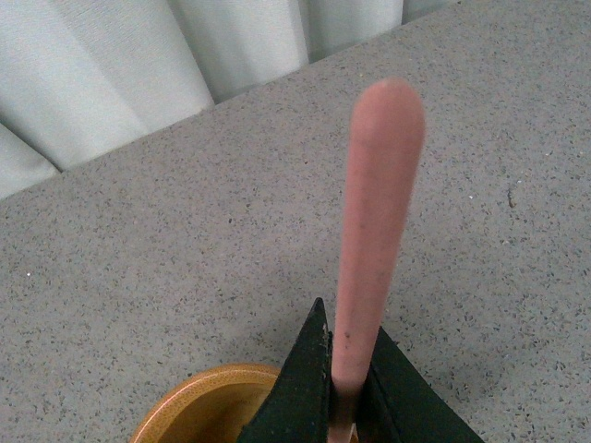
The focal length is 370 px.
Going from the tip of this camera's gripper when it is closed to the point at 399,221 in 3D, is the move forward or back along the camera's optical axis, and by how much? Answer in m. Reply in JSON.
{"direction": "back", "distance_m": 0.048}

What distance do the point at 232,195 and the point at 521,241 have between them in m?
0.218

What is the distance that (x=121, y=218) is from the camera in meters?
0.315

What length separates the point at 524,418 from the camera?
0.206 m

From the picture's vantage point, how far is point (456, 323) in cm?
23.4

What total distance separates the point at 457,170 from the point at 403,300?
11.4 cm

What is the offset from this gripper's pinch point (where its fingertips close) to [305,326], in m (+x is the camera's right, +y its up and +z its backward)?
(-0.006, -0.001, 0.015)

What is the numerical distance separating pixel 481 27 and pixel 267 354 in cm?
35.9

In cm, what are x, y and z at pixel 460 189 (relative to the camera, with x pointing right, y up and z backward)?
(12.4, 2.7, -27.7)

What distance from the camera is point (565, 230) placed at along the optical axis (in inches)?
9.84

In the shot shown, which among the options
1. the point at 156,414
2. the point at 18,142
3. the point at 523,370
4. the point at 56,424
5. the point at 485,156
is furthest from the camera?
the point at 18,142

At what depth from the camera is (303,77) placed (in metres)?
0.358

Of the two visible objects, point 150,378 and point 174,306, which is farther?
point 174,306

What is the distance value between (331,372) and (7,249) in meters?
0.356

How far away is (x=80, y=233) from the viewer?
31.5cm

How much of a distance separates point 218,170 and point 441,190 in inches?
7.28

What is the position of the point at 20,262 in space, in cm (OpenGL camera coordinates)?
(-23.5, -3.1, -31.1)

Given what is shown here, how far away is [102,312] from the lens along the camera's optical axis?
0.277 metres

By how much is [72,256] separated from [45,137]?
0.123 meters

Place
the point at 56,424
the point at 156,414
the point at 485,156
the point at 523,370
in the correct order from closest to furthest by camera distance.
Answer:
the point at 156,414, the point at 523,370, the point at 56,424, the point at 485,156

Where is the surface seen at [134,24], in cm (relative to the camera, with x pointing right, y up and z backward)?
(-12.2, 15.3, -27.6)

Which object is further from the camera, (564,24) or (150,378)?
(564,24)

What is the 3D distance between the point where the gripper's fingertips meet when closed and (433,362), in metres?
0.160

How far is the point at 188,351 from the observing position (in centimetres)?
25.3

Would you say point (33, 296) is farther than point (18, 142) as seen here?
No

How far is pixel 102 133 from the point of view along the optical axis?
0.352m

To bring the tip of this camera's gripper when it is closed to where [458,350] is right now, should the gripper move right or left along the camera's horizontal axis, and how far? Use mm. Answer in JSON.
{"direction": "right", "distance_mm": 93}
